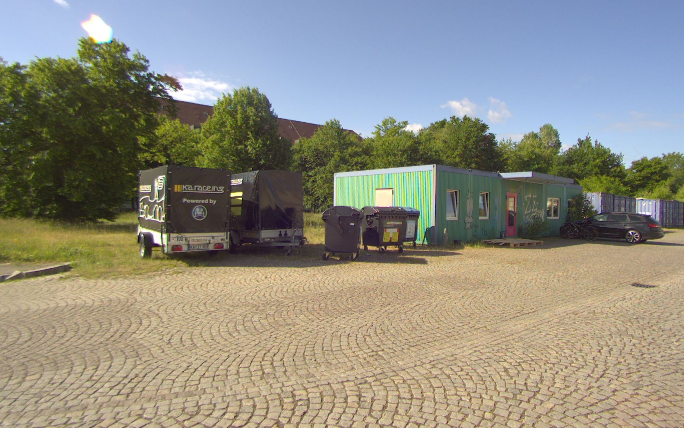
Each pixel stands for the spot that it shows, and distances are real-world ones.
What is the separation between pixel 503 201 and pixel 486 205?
1436 mm

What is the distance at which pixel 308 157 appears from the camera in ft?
213

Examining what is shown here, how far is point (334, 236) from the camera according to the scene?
10879 millimetres

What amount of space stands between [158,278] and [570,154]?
77.7 metres

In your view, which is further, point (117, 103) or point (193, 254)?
point (117, 103)

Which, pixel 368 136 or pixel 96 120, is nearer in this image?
pixel 96 120

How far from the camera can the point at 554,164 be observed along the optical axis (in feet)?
233

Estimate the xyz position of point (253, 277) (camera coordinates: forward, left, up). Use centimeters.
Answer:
(809, 176, -121)

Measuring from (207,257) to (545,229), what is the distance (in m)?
16.4

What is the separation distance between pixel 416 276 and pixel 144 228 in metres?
7.53

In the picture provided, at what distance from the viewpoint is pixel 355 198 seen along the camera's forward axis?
18461 mm

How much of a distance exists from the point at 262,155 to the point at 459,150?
108 ft

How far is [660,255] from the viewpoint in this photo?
13020 mm

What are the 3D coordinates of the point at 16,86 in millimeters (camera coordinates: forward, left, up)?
(23365, 18554, 6975)

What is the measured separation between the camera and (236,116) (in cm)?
3613

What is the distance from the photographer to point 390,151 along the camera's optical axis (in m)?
45.7

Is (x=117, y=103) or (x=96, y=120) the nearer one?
(x=96, y=120)

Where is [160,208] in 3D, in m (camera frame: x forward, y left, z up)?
(9.88, 4.39, 0.12)

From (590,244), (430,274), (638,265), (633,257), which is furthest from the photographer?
(590,244)

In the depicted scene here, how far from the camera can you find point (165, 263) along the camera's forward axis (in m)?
9.67

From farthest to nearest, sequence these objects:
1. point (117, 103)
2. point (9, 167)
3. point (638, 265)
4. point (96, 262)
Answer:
point (117, 103)
point (9, 167)
point (638, 265)
point (96, 262)

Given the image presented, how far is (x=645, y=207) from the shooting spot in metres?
36.5

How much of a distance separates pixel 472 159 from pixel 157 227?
47539mm
